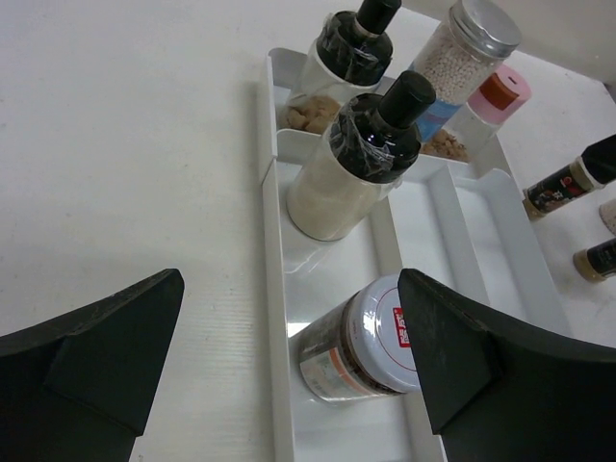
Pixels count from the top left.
What's the distance to the spot at column 199, row 405 from the camera position? Answer in cm. Tell me briefly.
23.1 cm from the camera.

Which object lies further away from the lens, the spot at column 320, row 54 or the spot at column 401, row 167? Tell me briefly.
The spot at column 320, row 54 sits farther back.

I'm trying to tell which is farther from the camera, the spot at column 511, row 366 or the spot at column 29, row 170. Tell me briefly.
The spot at column 29, row 170 is farther.

How far away from the viewer does the spot at column 410, row 306 sit? Answer in cm. Tell me briefly.
Roughly 13.6 cm.

What's the camera's distance to the spot at column 394, row 288? Answer in cm. Tell me briefly.
The spot at column 394, row 288 sits about 20.1 cm away.

